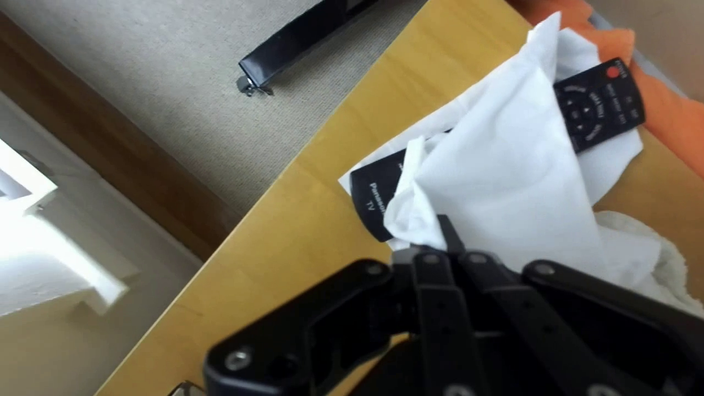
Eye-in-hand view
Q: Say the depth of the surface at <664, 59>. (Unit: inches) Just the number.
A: 21.4
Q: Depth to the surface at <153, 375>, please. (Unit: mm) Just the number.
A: 263
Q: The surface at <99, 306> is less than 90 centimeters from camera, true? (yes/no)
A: yes
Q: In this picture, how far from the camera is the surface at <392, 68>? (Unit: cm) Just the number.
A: 28.4
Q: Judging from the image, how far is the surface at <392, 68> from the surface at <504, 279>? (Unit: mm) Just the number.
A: 204
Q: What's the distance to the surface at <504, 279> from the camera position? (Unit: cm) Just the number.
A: 11.6
